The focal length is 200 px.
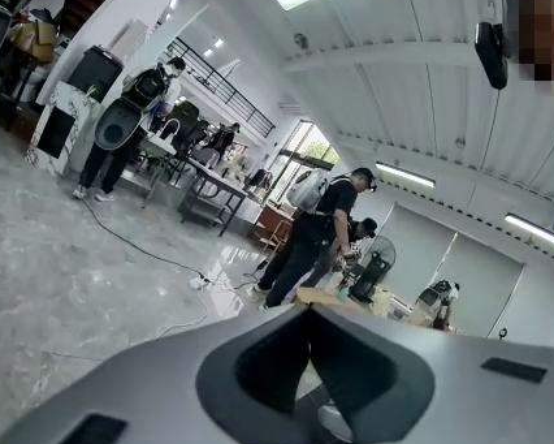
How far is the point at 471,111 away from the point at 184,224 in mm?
3777

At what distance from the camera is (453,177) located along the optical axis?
224.7cm

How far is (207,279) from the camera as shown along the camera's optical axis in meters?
1.741

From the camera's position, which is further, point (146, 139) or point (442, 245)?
point (442, 245)

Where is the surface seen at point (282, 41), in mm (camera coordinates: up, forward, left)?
(2561, 2162, -3)

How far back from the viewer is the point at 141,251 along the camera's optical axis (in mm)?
1548

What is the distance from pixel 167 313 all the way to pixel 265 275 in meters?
1.114

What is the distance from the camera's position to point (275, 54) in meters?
2.435

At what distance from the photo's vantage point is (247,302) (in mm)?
1839

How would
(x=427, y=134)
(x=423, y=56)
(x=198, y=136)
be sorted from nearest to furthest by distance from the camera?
(x=423, y=56), (x=427, y=134), (x=198, y=136)

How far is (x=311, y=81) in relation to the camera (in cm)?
272.4

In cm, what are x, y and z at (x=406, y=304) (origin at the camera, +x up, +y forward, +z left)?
(-193.7, 375.2, -288.6)

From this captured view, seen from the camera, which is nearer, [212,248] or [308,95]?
[212,248]

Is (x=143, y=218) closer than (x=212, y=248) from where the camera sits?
Yes

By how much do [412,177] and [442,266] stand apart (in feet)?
7.402

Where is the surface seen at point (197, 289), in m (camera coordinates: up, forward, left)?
(-0.564, 1.581, 0.672)

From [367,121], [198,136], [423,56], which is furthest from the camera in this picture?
[198,136]

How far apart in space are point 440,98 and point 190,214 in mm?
3610

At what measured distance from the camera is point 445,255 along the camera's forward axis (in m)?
3.359

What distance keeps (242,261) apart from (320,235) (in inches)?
54.66

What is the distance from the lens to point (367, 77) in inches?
77.08

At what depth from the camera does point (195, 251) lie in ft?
7.101

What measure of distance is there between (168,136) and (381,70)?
2980 millimetres
